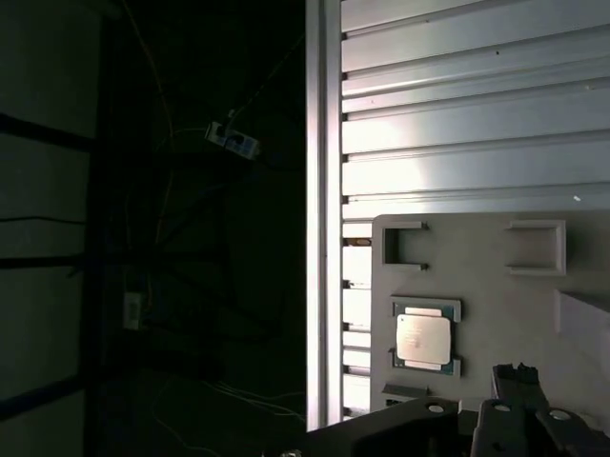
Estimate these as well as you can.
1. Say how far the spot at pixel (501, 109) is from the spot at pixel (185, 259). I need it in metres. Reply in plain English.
That's roughly 1.26 meters.
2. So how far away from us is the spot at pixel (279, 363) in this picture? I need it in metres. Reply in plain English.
Somewhere near 1.24 meters.
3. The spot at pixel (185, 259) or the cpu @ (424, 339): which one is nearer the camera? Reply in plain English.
The cpu @ (424, 339), it seems.
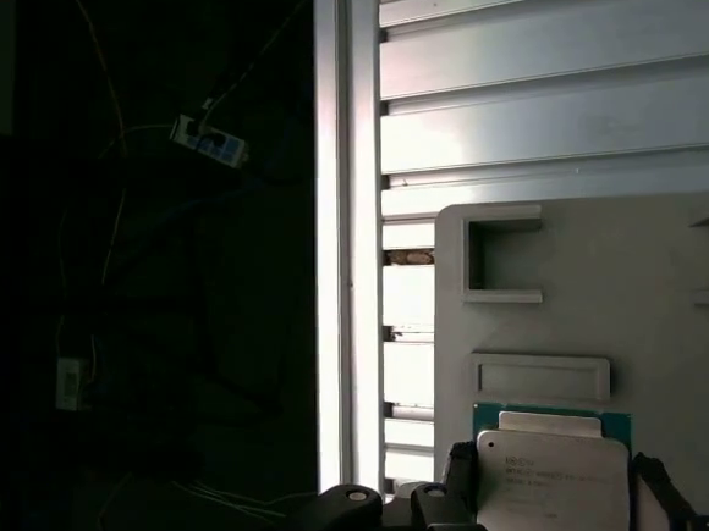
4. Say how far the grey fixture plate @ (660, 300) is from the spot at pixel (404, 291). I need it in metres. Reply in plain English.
That's roughly 0.10 meters.
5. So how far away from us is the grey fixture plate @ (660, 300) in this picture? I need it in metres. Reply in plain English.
Somewhere near 0.19 meters.
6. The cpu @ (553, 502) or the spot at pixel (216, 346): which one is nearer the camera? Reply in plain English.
The cpu @ (553, 502), it seems.
